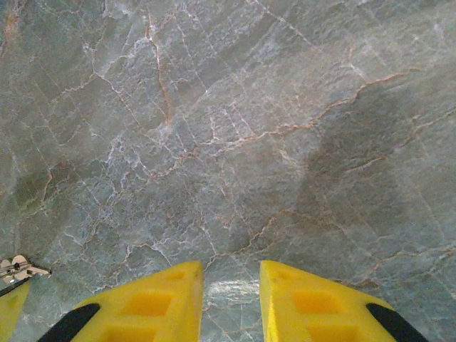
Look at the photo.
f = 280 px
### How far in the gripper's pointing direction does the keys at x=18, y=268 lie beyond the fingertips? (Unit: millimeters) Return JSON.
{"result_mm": 51}

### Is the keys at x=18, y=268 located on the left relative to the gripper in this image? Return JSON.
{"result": true}

